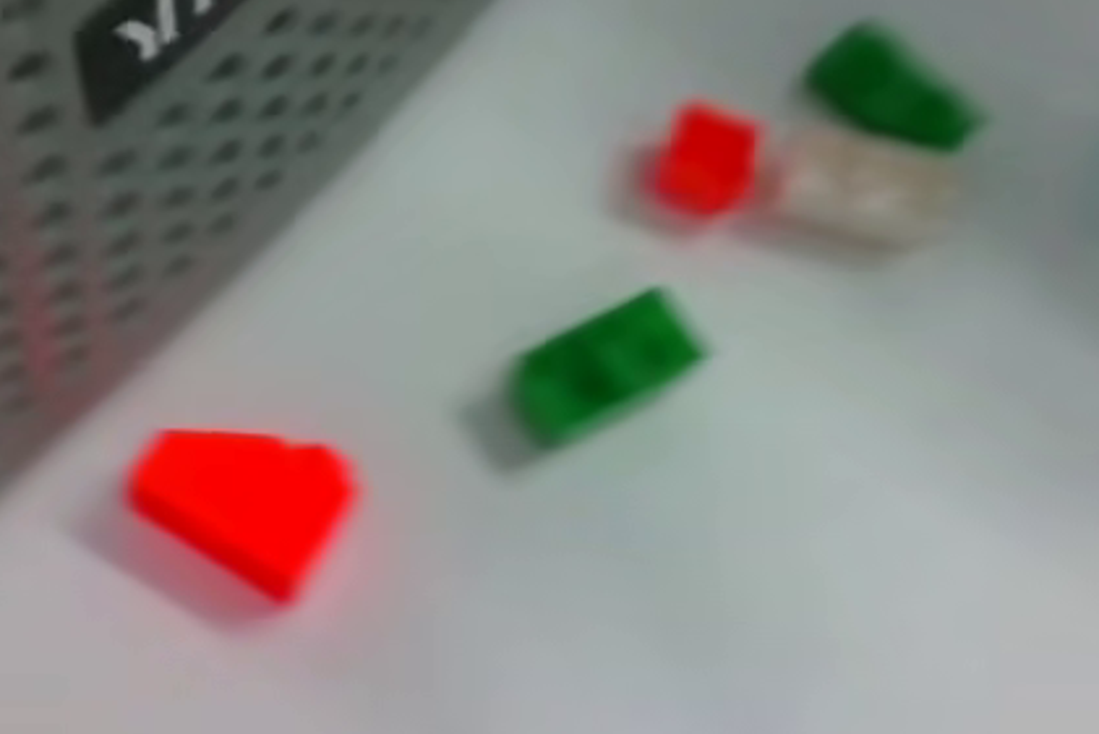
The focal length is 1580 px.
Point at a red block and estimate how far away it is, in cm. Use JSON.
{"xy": [249, 500], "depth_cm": 24.9}
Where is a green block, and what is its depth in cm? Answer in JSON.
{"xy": [614, 361], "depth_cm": 27.4}
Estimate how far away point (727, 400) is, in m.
0.29
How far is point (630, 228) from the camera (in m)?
0.30
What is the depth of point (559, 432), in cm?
26.7
